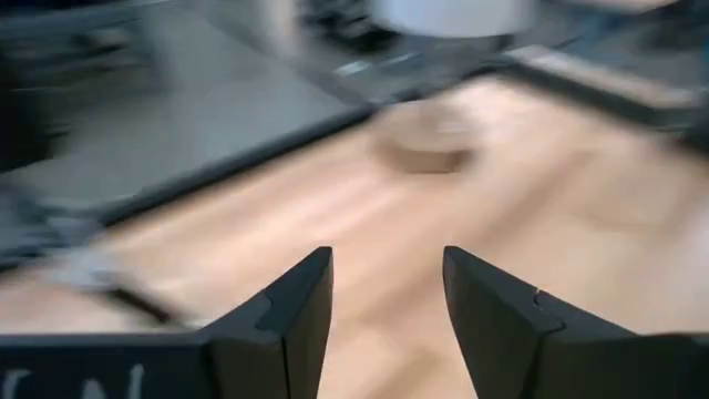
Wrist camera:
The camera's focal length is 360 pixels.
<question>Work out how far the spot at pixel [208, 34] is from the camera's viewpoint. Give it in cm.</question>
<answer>Approx. 341.7 cm.</answer>
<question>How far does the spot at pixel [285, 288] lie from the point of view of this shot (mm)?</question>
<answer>Approx. 77 mm.</answer>
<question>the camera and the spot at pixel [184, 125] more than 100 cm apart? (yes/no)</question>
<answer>Yes.</answer>
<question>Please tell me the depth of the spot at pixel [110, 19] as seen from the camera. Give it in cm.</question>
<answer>Approx. 218.8 cm.</answer>
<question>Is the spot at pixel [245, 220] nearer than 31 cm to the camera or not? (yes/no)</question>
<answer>No.</answer>
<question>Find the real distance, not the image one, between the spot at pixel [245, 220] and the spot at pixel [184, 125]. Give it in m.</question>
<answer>Approx. 2.134 m.</answer>
